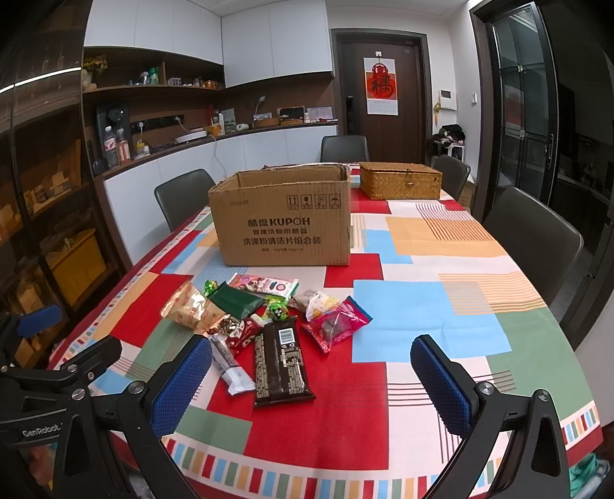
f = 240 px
(1) Locate the dark bar with one point.
Solution: (x=281, y=359)
(2) At which pixel can you see the woven lidded basket, and how far away, in centimetres?
Solution: (x=400, y=181), 67.9 cm
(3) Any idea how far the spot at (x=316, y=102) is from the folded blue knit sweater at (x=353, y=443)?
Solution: No folded blue knit sweater in view.
